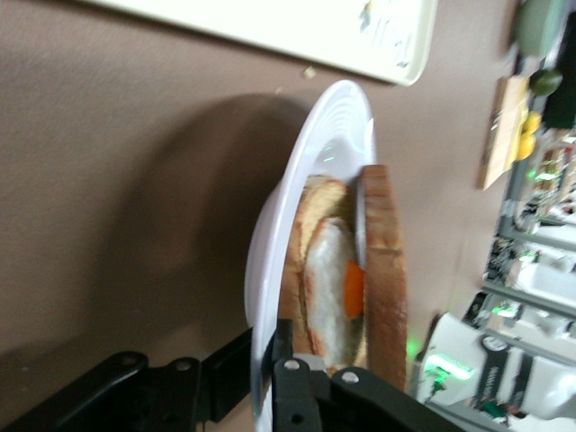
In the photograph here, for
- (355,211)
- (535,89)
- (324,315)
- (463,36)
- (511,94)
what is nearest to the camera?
(324,315)

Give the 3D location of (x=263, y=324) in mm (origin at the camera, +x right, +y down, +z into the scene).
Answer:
(-10, 39, 129)

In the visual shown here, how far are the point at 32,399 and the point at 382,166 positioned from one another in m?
0.220

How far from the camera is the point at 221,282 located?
0.205 metres

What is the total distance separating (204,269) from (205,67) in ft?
0.340

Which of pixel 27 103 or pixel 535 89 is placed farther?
pixel 535 89

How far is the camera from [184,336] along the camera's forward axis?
192 mm

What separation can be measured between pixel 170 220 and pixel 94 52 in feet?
0.249

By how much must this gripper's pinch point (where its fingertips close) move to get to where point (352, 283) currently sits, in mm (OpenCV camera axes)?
(46, -25, 38)

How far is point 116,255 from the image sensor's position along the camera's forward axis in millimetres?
152

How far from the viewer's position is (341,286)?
198 mm

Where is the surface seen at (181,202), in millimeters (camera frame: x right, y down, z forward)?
(-54, -9, 172)

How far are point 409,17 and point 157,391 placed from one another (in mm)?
349

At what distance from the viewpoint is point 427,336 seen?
2.439ft

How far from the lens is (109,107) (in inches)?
5.35

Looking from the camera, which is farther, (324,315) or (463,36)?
(463,36)

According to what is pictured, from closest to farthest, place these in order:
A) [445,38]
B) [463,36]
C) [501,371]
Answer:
1. [445,38]
2. [463,36]
3. [501,371]

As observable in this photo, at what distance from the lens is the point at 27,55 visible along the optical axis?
0.369 ft

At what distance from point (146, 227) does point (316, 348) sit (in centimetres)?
10.4

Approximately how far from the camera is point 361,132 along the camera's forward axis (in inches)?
8.63

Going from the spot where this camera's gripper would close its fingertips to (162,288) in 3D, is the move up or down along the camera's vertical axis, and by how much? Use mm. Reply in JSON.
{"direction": "up", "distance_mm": 28}

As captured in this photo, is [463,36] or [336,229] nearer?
[336,229]

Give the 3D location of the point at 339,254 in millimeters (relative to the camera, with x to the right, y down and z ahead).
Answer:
(28, 19, 198)

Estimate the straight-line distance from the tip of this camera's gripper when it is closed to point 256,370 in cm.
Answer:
3.7

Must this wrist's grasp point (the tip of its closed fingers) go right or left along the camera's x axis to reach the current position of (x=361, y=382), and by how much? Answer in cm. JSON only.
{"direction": "right", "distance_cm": 3.2}

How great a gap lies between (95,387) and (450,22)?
1.583 feet

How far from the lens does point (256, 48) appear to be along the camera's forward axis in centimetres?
18.7
